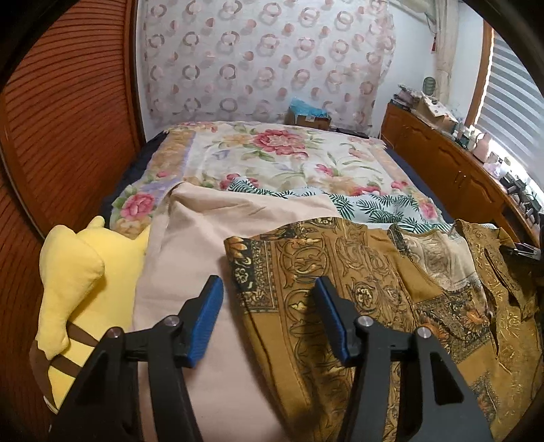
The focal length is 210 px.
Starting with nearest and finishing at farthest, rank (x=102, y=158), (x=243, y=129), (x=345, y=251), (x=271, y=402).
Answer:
1. (x=271, y=402)
2. (x=345, y=251)
3. (x=102, y=158)
4. (x=243, y=129)

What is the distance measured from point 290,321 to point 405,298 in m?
0.113

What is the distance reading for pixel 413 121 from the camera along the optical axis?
1.362m

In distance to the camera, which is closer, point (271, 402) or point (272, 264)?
point (271, 402)

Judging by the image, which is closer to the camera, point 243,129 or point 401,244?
point 401,244

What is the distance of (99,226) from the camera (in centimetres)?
38.0

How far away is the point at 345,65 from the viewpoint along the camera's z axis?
1361 mm

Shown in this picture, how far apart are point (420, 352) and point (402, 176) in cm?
113.8

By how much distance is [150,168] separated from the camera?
0.662 metres

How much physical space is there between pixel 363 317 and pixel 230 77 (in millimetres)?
1883

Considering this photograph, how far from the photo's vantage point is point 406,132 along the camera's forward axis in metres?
1.490

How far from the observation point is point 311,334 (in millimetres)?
101

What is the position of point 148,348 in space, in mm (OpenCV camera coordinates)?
(-43, 43, 56)

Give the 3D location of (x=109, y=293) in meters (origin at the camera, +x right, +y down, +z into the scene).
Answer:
(-0.248, 0.105, 0.240)

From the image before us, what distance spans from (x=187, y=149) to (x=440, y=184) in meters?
1.709

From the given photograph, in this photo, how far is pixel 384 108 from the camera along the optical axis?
168.3 centimetres

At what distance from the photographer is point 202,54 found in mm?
1211
